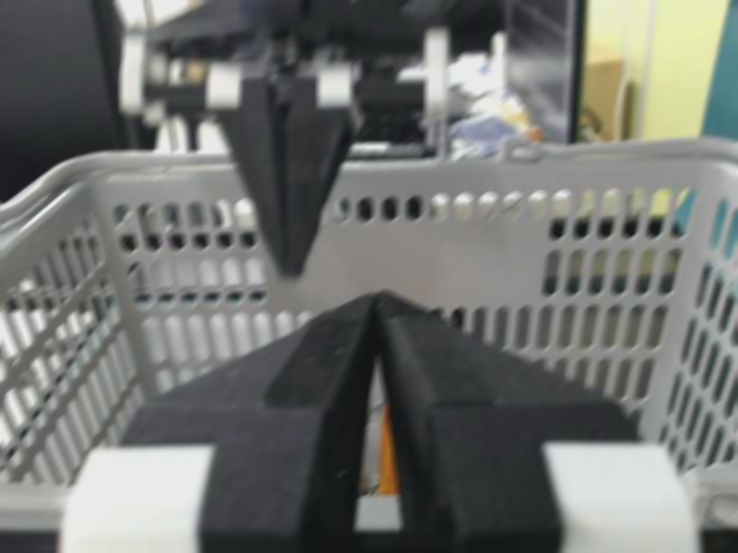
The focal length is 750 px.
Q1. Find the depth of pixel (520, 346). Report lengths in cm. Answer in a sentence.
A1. Along the camera's viewing axis, pixel (520, 346) is 41.2 centimetres out.

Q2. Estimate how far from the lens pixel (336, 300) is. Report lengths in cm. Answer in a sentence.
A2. The estimated depth of pixel (336, 300) from the camera is 42.6 centimetres.

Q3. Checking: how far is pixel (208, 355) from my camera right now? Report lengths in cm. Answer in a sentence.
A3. The camera is separated from pixel (208, 355) by 43.2 centimetres.

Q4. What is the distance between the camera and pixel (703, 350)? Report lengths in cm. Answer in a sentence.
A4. Looking through the camera, pixel (703, 350) is about 37.8 centimetres away.

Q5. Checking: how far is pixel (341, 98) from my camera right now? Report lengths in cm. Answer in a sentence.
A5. Measured from the camera, pixel (341, 98) is 26.5 centimetres away.

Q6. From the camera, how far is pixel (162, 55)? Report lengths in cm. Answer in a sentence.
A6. From the look of it, pixel (162, 55) is 28.9 centimetres from the camera.

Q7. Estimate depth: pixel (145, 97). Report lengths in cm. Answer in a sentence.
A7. Along the camera's viewing axis, pixel (145, 97) is 28.6 centimetres out.

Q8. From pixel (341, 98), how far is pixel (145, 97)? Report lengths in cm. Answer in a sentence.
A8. distance from pixel (341, 98) to pixel (145, 97) is roughly 7.9 centimetres

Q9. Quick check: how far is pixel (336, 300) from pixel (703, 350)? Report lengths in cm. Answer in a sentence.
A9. Pixel (336, 300) and pixel (703, 350) are 19.5 centimetres apart.

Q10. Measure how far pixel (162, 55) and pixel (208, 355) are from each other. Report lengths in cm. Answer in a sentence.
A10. From pixel (162, 55) to pixel (208, 355) it is 19.3 centimetres.

